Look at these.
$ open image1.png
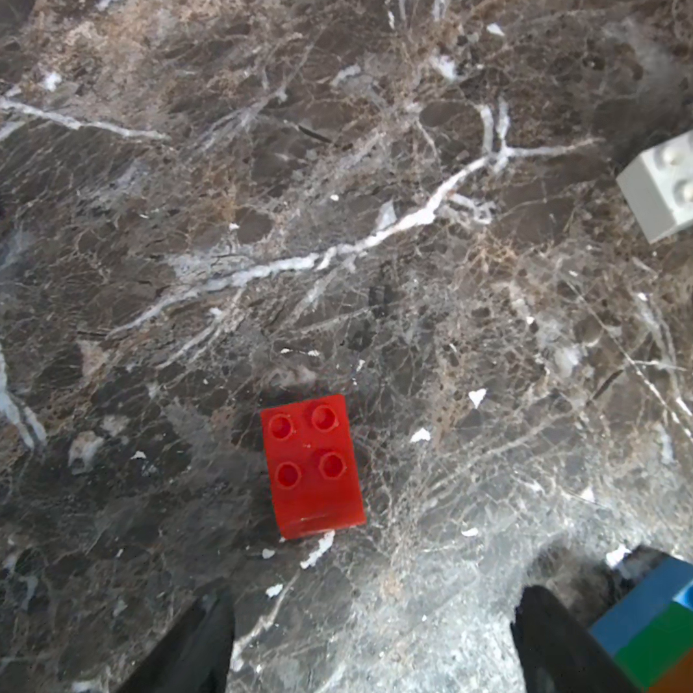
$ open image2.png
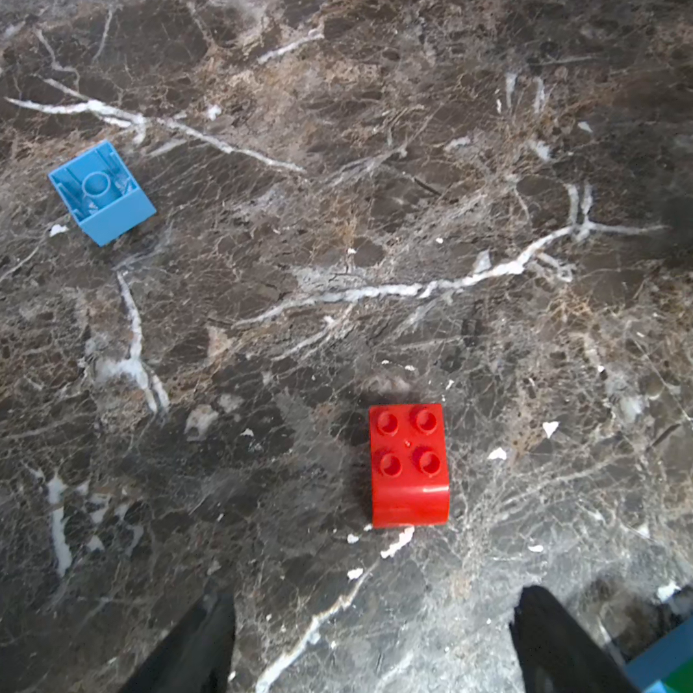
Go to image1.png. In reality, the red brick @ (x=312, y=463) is 3.1 cm wide.
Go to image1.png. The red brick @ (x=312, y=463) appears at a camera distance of 15.9 cm.
